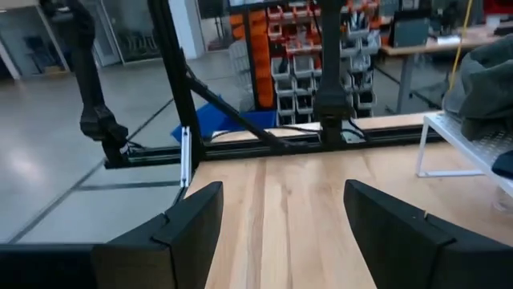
For the fingers to line up with the stand at (457, 144), the hand should shift 302mm right.
The gripper's remaining advance to be level with the stand at (457, 144) is 282mm.
